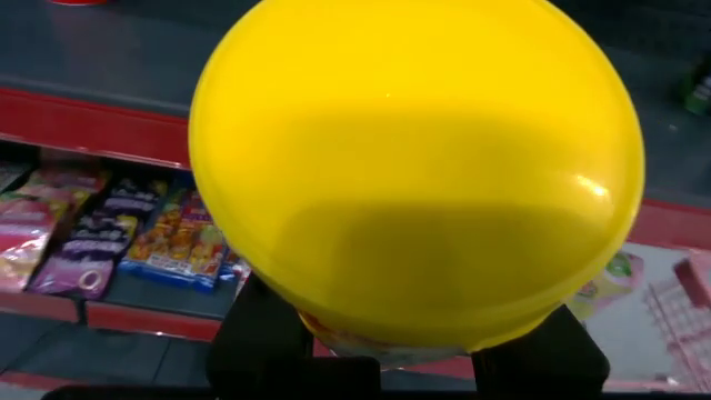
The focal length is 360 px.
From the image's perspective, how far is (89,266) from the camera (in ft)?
2.002

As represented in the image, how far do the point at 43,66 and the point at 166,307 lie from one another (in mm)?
410

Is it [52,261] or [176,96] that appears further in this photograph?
[52,261]

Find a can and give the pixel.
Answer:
(417, 167)

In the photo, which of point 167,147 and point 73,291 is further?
point 73,291

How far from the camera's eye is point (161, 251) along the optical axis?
624mm

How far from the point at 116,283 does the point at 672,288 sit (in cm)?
87.8

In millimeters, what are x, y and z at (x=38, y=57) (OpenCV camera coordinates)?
(-264, -122, 308)

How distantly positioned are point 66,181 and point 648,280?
3.407 ft

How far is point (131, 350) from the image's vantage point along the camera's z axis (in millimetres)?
899

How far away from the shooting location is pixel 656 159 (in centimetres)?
32.1

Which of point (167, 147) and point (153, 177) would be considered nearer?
point (167, 147)

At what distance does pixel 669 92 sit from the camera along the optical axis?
0.429 m

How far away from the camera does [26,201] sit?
2.129 feet

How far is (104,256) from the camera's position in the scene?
623 millimetres

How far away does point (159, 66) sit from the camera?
32.2cm

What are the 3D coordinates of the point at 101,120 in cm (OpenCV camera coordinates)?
(-19.1, -6.2, 27.7)

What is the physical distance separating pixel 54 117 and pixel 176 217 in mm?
409
